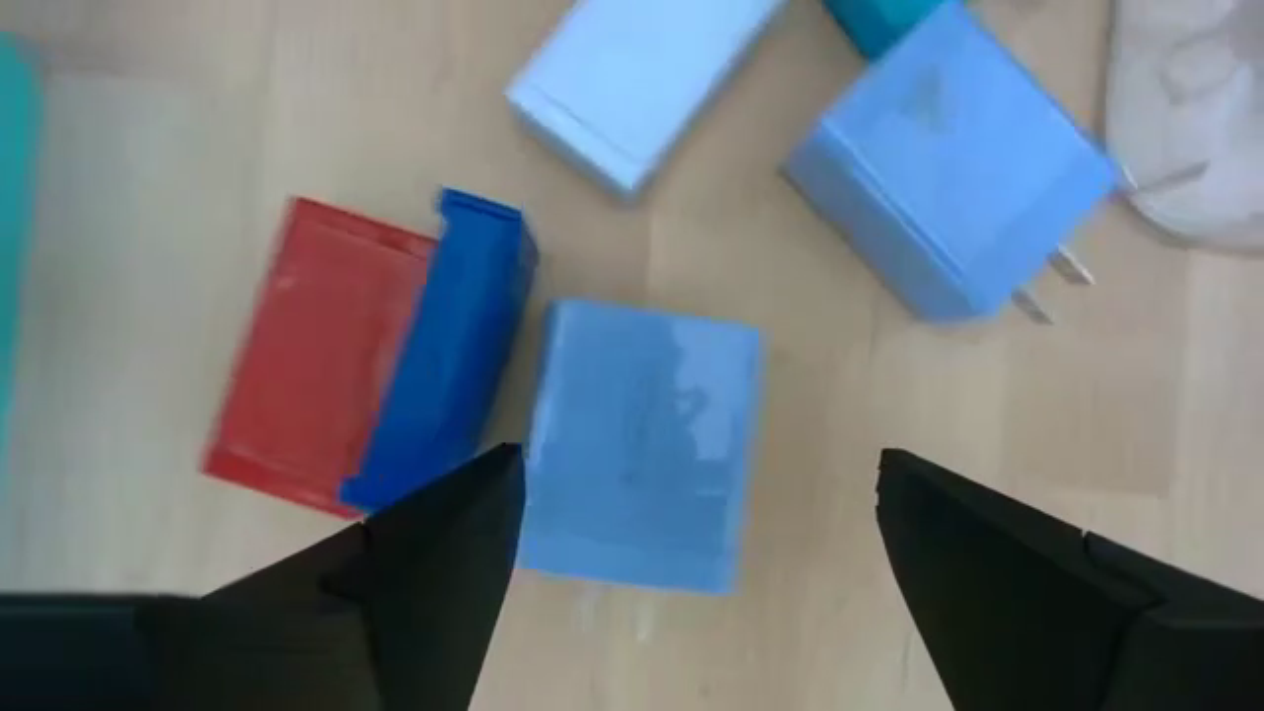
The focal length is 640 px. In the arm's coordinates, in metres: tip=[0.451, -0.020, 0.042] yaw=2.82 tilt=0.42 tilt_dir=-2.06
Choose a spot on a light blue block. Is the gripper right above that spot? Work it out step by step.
Light blue block: at (642, 445)
Where the gripper would land: (681, 463)
Offset right in the picture ≈ -0.008 m
Offset up in the picture ≈ 0.004 m
Picture right, in the arm's axes = (cos(yaw), sin(yaw)) = (cos(2.82), sin(2.82)) = (-0.949, 0.316)
Picture up, in the arm's axes = (-sin(yaw), cos(yaw)) = (-0.316, -0.949)
Move = offset right * picture right + offset up * picture up = -0.008 * (-0.949, 0.316) + 0.004 * (-0.316, -0.949) = (0.006, -0.006) m
Target = tip + move = (0.451, -0.020) + (0.006, -0.006) = (0.457, -0.026) m
Distance to move = sqrt(0.006^2 + (-0.006)^2) = 0.008 m
Lined up (within 0.02 m)? 0.008 < 0.02, so yes
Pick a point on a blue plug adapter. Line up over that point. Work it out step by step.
Blue plug adapter: at (948, 160)
Where the gripper would land: (681, 463)
Offset right in the picture ≈ 0.055 m
Offset up in the picture ≈ 0.062 m
Picture right, in the arm's axes = (cos(yaw), sin(yaw)) = (cos(2.82), sin(2.82)) = (-0.949, 0.316)
Picture up, in the arm's axes = (-sin(yaw), cos(yaw)) = (-0.316, -0.949)
Move = offset right * picture right + offset up * picture up = 0.055 * (-0.949, 0.316) + 0.062 * (-0.316, -0.949) = (-0.072, -0.041) m
Target = tip + move = (0.451, -0.020) + (-0.072, -0.041) = (0.379, -0.061) m
Distance to move = sqrt((-0.072)^2 + (-0.041)^2) = 0.083 m
Lined up before the move (within 0.02 m)? 0.083 >= 0.02, so no
